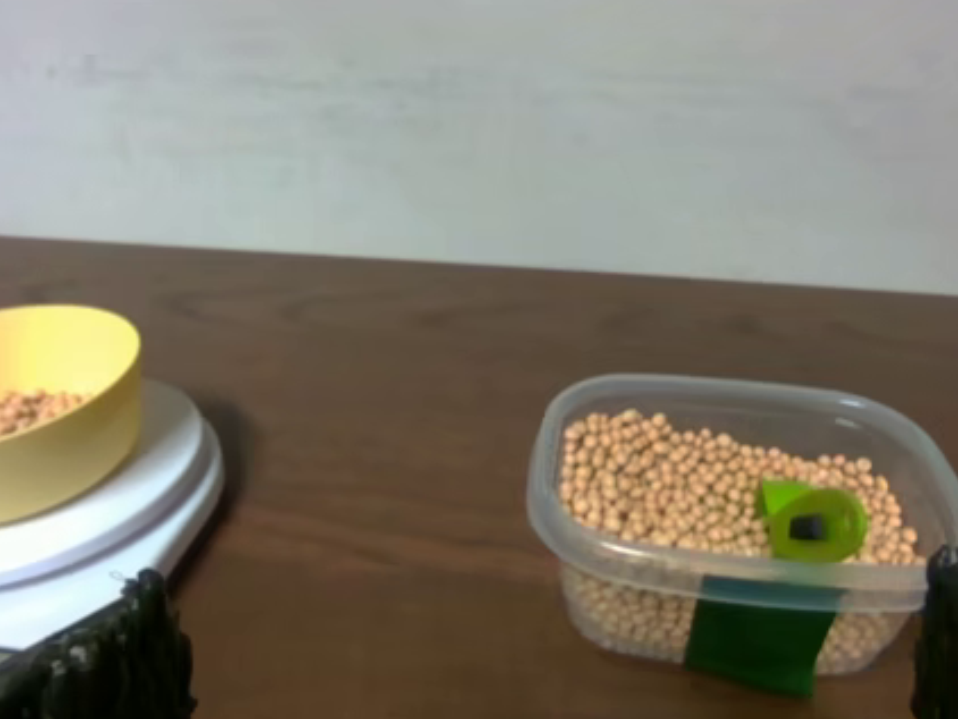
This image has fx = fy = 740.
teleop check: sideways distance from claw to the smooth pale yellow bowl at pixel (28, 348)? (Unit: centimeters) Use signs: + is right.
-24.5
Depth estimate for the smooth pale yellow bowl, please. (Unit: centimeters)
34.8
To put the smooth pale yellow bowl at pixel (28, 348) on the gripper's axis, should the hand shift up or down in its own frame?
down
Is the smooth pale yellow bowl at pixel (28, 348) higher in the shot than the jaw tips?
yes
